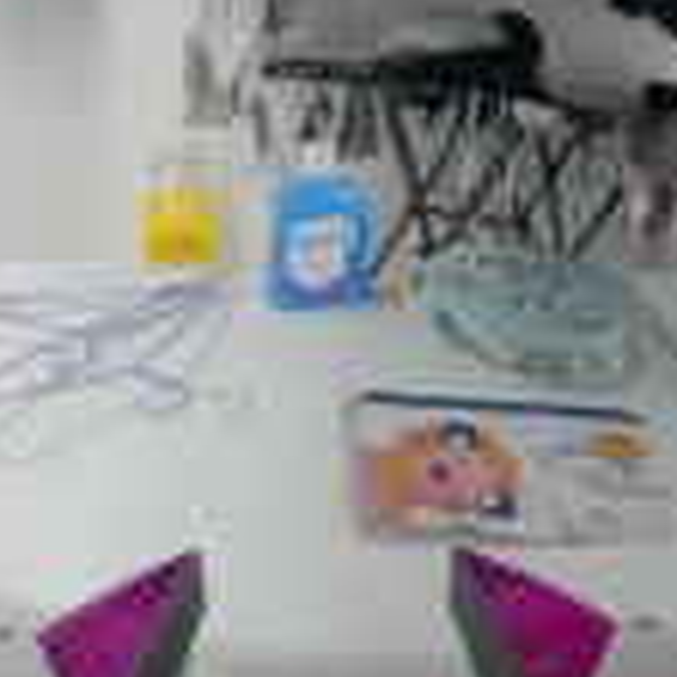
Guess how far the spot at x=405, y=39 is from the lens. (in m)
1.32 metres

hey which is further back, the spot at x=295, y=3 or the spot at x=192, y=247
the spot at x=192, y=247

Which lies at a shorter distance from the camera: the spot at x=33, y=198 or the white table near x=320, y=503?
the white table near x=320, y=503

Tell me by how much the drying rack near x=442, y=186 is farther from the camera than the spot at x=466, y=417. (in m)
1.21 metres

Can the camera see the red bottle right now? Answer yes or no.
no

